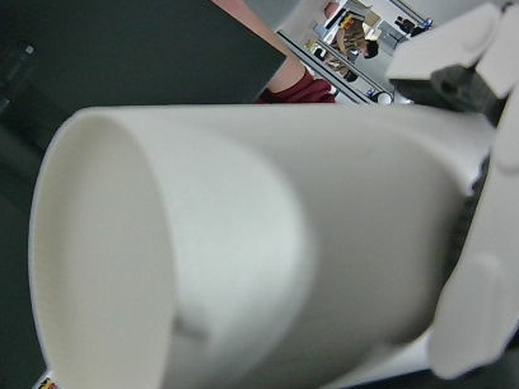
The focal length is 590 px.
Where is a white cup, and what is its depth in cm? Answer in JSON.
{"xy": [228, 254], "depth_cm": 8.8}
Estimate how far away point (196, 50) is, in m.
0.681
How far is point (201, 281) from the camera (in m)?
0.085
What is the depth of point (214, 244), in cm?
8.8
